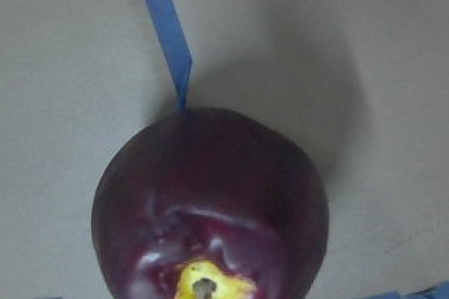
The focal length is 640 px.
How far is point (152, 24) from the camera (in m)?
0.245
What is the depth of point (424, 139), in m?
0.239
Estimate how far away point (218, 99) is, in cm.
24.8
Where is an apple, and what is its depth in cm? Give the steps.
Pixel: (210, 207)
Edge pixels: (100, 179), (312, 285)
Span in pixels = √((312 − 100)² + (285 − 179)²) = 237 px
Actual span ≈ 7.7 cm
Depth = focal length × actual span ÷ span in pixels = 640 × 7.7 ÷ 237 = 20.8 cm
